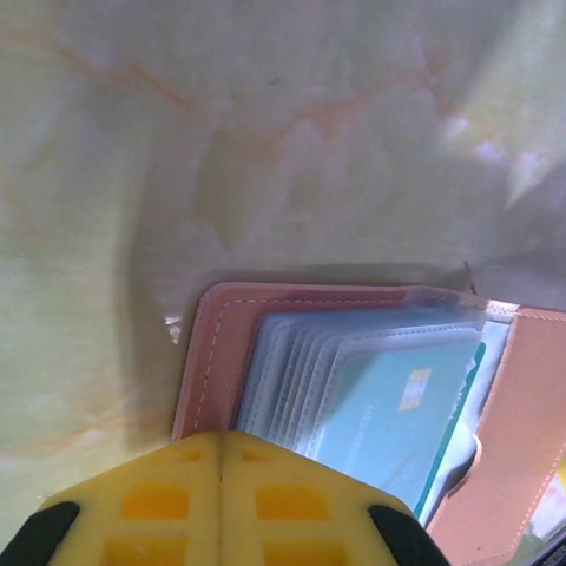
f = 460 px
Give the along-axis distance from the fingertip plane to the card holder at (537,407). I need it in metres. 0.05m.
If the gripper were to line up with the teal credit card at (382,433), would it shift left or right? Right.
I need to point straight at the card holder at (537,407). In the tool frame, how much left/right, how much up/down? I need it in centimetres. Right by 11cm; down by 4cm.
